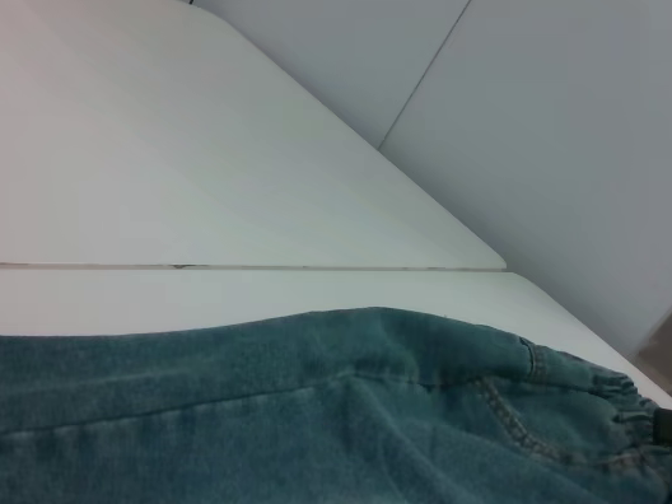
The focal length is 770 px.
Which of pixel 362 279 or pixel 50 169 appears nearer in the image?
pixel 50 169

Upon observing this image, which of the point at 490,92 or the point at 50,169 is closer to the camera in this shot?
the point at 50,169

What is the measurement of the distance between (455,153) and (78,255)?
0.593m

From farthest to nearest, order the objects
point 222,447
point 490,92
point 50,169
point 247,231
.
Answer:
1. point 490,92
2. point 247,231
3. point 50,169
4. point 222,447

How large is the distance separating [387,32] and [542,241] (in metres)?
0.332

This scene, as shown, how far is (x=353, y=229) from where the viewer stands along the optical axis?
676mm

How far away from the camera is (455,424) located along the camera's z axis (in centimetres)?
46.0

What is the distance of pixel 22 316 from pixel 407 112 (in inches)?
26.97

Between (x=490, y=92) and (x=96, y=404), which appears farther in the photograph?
(x=490, y=92)

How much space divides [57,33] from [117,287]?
1.239 ft

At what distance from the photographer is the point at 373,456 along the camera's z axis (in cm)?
39.4

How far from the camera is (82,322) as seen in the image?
0.369 meters

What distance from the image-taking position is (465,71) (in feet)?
3.014

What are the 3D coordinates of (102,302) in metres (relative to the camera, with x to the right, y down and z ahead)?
(-0.118, 0.025, 0.390)

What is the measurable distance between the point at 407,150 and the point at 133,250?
0.566 metres

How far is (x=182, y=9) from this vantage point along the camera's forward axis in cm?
104.0

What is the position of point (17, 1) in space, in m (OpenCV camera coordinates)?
(-0.291, -0.229, 0.707)

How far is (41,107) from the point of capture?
54.3 cm

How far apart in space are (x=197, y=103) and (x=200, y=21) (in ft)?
1.158

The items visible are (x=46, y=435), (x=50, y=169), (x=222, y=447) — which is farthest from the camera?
(x=50, y=169)

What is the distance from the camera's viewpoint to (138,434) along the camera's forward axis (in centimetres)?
31.0

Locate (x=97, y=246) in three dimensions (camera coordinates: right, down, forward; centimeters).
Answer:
(-13.4, -0.3, 43.2)

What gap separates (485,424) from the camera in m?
0.471
